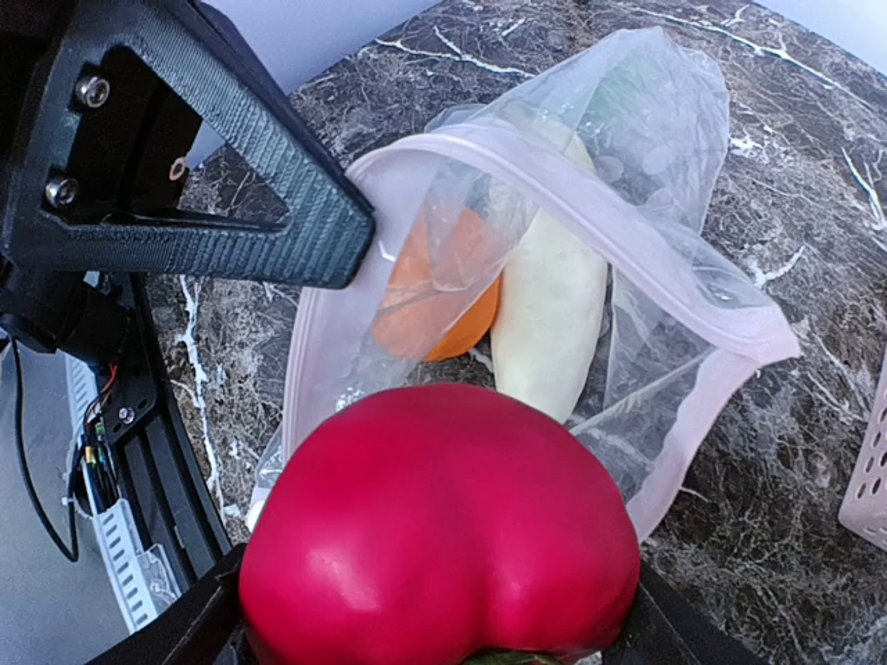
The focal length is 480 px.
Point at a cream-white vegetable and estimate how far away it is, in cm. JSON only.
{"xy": [546, 326], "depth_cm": 21.7}
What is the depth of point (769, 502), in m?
0.19
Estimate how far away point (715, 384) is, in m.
0.09
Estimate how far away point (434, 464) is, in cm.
6.7
